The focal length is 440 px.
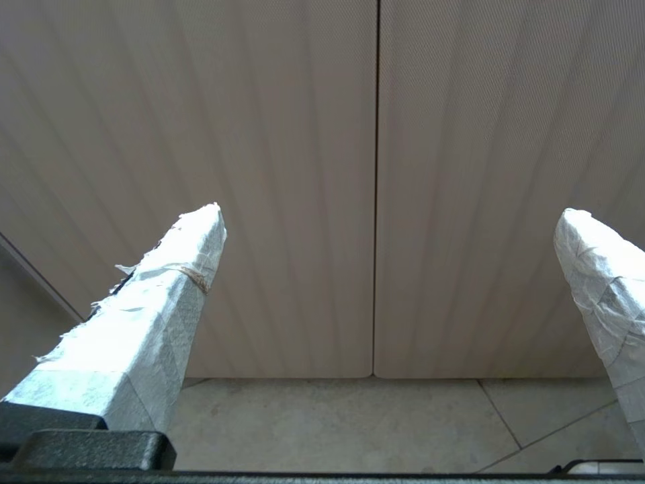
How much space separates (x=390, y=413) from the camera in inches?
27.92

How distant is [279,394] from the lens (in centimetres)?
75.6

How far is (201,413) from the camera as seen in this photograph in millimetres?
749

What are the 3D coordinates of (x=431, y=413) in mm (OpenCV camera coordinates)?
(179, 282, 702)

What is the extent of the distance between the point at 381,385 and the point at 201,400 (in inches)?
12.31

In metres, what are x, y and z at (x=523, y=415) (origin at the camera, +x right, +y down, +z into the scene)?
(0.328, 0.283, 0.684)

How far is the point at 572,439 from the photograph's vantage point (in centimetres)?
66.6

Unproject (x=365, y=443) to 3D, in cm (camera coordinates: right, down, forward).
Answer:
(7.0, 32.3, 69.0)

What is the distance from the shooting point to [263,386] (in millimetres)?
771

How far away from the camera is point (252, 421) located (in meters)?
0.728

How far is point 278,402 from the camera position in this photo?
0.746 metres

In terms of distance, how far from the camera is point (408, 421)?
69.8 cm

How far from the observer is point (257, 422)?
0.725 m

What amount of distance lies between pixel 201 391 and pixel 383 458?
13.13 inches
